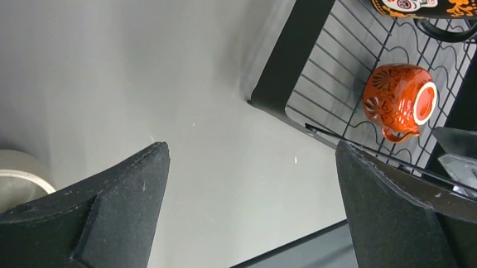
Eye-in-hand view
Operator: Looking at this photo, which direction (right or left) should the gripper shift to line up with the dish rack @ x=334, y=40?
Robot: right
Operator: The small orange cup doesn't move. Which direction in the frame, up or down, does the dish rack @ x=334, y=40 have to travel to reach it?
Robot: down
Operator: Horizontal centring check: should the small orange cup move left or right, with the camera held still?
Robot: left
